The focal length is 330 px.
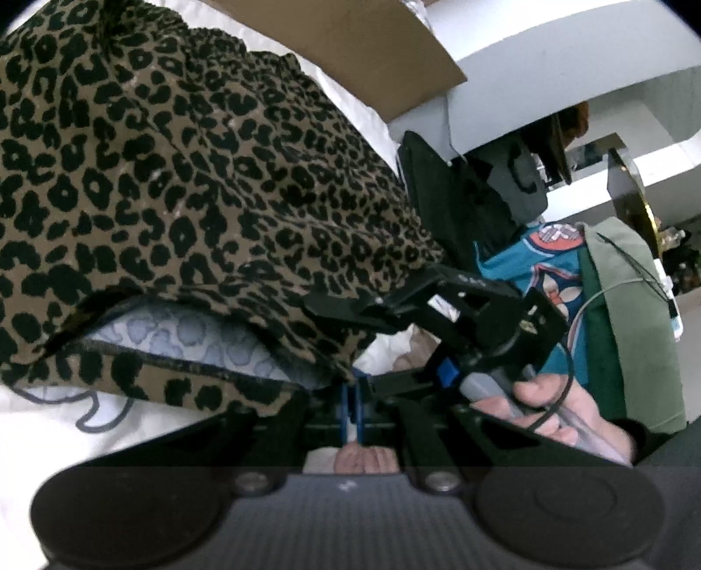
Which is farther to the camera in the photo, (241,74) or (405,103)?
(405,103)

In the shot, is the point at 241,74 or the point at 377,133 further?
the point at 377,133

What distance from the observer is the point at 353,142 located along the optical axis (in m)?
0.423

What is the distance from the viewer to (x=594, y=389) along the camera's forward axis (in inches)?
20.42

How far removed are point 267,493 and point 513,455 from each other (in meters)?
0.054

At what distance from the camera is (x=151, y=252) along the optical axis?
0.173 meters

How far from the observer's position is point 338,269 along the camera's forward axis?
308 mm

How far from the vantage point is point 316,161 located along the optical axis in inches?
12.16

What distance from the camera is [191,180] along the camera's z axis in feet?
0.630

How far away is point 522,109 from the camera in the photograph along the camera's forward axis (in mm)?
585

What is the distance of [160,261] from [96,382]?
8.6 cm

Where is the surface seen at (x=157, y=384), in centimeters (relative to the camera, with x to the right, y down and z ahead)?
(-10.1, 4.1, 14.6)

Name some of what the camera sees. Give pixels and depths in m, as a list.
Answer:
- black bag (451, 205): 0.667 m
- leopard-print garment (197, 184): 0.196 m
- teal patterned garment (539, 262): 0.670 m
- cardboard box (350, 39): 0.413 m

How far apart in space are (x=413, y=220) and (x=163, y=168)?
1.190 feet

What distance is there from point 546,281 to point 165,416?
0.755m

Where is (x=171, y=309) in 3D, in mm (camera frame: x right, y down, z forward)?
(-105, 2, 173)

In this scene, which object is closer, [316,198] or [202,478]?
[202,478]

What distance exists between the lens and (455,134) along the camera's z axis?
0.676m
